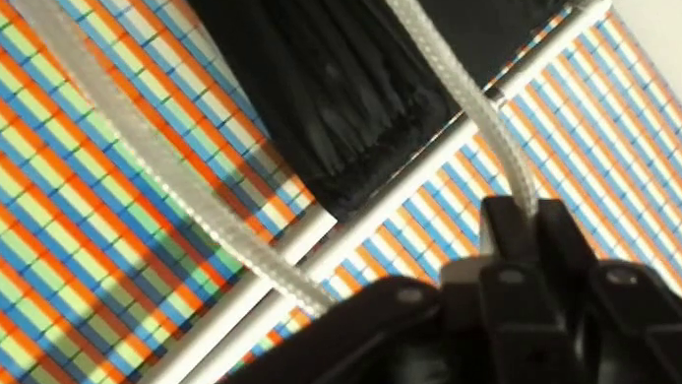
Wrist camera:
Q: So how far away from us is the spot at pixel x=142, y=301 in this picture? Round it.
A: Close to 90 centimetres.
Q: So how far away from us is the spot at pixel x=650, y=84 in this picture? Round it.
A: Close to 113 centimetres.
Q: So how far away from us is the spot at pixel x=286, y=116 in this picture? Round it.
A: Close to 87 centimetres.
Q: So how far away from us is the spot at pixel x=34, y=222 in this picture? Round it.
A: Close to 86 centimetres.
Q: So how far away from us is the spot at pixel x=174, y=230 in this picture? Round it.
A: Close to 91 centimetres.
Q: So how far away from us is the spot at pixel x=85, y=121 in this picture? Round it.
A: Close to 88 centimetres.
